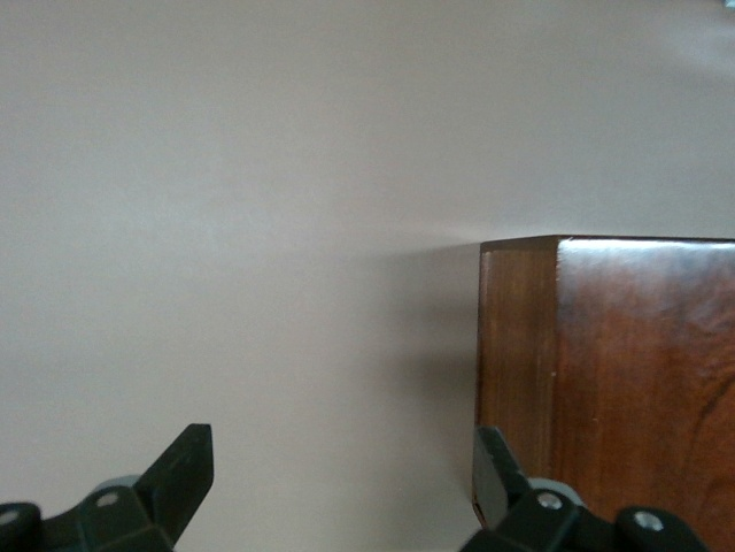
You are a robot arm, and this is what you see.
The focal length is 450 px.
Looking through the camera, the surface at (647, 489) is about 0.371 metres away.
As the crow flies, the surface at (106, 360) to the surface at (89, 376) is 0.029 metres.
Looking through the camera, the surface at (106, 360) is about 0.550 metres away.
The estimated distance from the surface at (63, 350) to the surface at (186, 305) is 0.161 metres.
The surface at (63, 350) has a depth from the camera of 0.547 metres.
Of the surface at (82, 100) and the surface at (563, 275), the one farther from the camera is the surface at (82, 100).
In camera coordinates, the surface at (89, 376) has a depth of 0.550 metres.
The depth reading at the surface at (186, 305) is 0.553 metres.
